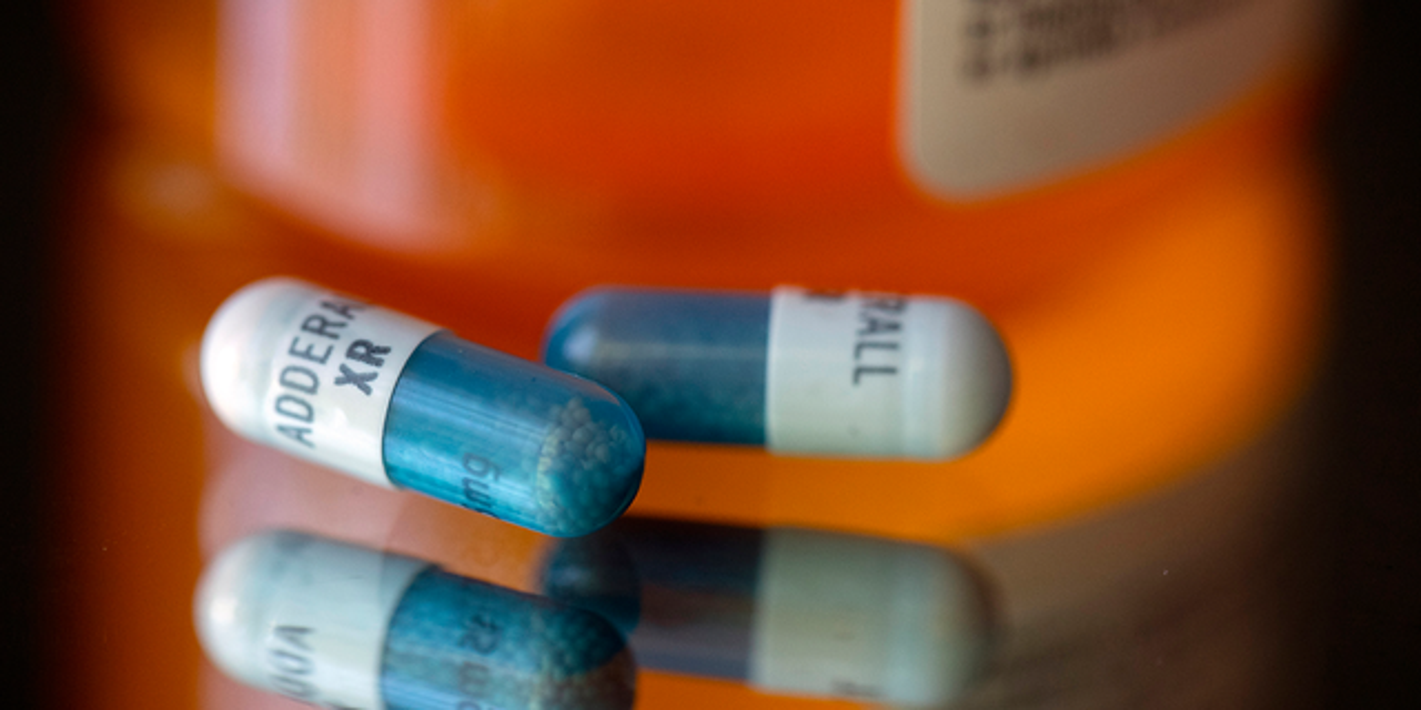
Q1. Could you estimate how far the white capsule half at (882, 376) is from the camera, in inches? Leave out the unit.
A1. 3

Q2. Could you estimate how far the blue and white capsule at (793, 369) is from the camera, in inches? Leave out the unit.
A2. 3

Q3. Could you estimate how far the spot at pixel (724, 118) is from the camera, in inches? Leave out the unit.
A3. 4

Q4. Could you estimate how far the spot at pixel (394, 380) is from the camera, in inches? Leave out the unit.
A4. 3

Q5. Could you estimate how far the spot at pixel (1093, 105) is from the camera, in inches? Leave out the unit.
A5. 4

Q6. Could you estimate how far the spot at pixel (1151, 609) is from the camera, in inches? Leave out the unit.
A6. 3

